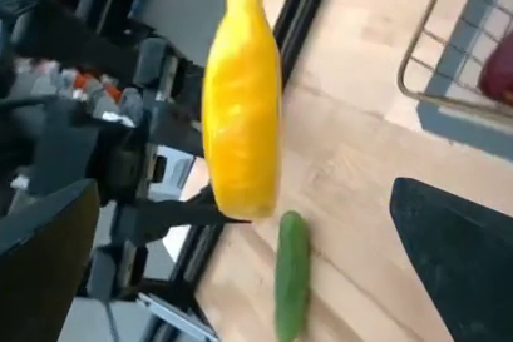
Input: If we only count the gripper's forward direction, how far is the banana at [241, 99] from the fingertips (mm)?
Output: about 56 millimeters
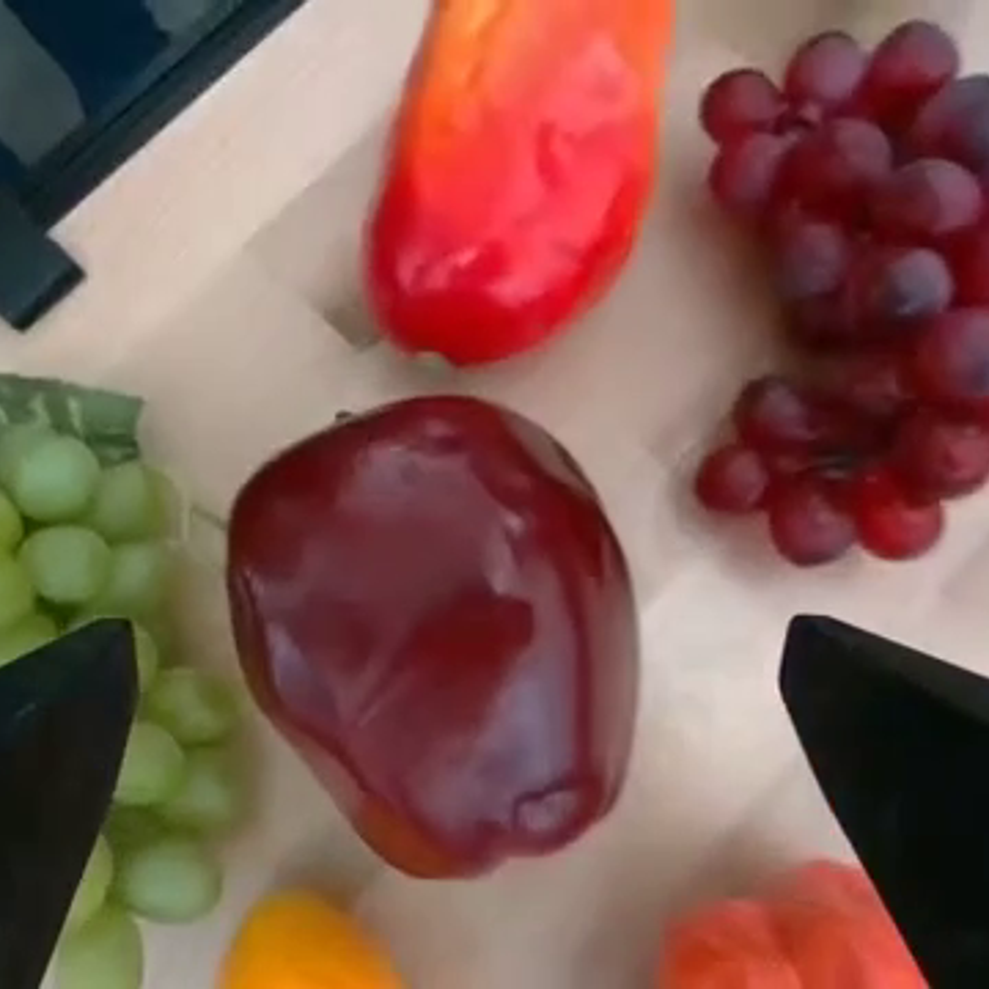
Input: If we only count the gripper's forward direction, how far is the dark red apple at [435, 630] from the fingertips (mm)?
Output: about 39 millimeters
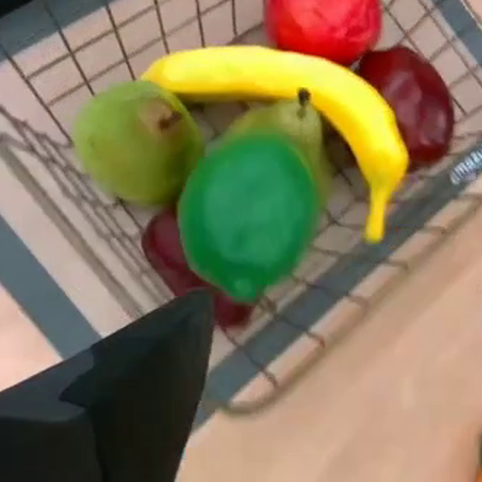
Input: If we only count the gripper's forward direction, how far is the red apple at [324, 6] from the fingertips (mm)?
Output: about 228 millimeters
